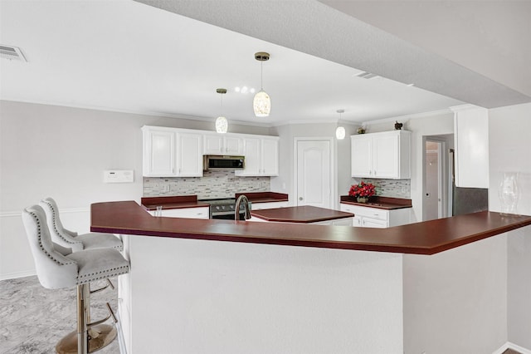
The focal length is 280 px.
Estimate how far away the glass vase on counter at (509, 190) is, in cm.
219.1
